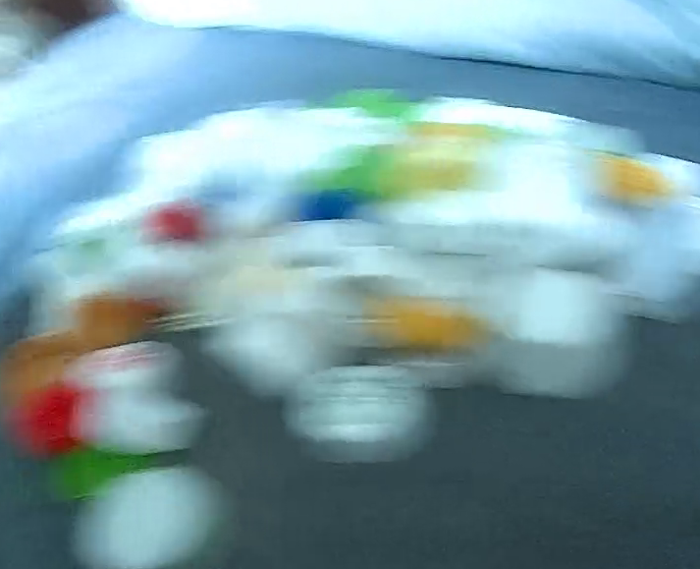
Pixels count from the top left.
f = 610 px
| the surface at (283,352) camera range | 19.1 centimeters. |
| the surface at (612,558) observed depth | 12.8 centimeters. |
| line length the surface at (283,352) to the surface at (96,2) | 303.5 centimeters. |
